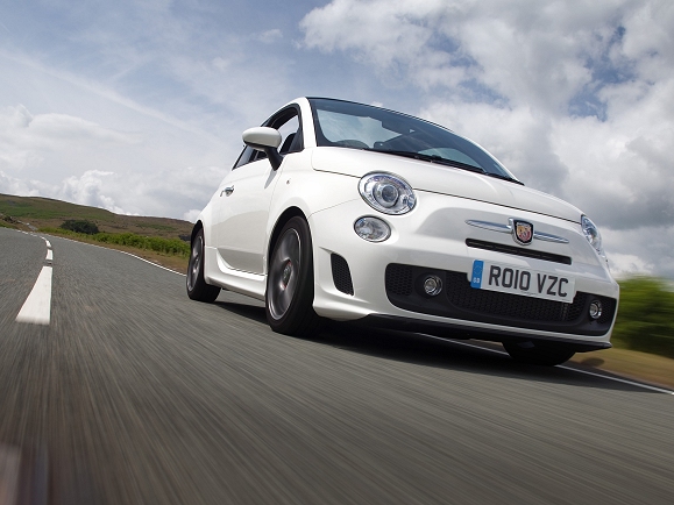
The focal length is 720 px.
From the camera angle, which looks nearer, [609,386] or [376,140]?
[609,386]

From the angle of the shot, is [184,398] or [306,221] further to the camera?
[306,221]

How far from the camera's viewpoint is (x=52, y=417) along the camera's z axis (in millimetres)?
2015

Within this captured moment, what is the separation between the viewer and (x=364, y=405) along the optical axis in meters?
2.62

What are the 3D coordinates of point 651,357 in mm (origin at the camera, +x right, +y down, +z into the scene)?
(2374, 796, 5421)

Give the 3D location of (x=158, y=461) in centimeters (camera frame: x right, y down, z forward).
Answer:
(-42, 49, 169)

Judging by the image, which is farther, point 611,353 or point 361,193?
point 611,353

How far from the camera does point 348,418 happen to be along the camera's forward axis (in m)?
2.39

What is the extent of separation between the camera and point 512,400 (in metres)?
3.11

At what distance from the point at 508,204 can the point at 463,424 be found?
205 cm

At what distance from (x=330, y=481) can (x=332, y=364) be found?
184cm

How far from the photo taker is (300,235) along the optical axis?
4.45 meters

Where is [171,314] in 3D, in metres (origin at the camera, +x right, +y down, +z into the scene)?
(-1.17, 0.44, 5.11)

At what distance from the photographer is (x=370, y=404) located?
2.66 metres

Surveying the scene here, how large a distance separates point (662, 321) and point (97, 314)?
468 cm

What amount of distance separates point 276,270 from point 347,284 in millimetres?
949

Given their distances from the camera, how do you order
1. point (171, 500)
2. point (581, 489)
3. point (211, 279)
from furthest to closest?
1. point (211, 279)
2. point (581, 489)
3. point (171, 500)

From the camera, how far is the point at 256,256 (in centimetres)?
531

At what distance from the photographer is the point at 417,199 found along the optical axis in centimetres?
406

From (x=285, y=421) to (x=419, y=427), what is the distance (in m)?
0.45

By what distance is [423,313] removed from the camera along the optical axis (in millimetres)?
3887

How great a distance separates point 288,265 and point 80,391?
2.40 metres

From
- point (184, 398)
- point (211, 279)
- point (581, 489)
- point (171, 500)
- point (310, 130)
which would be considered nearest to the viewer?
point (171, 500)
